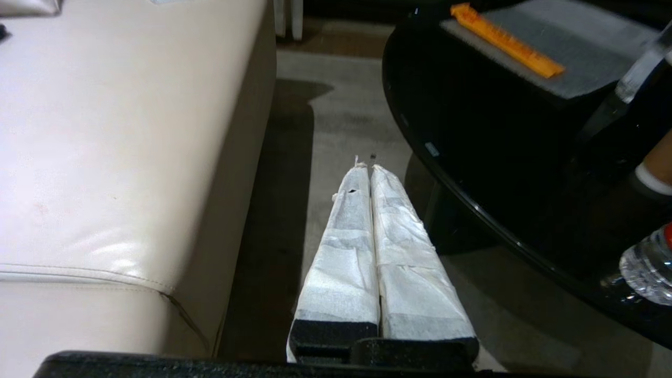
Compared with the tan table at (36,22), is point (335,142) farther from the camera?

Not visible

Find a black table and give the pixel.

(473,131)

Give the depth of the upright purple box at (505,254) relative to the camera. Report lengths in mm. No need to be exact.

No upright purple box in this image

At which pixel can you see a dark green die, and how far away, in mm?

No dark green die in view

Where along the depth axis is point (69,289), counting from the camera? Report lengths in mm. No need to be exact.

305

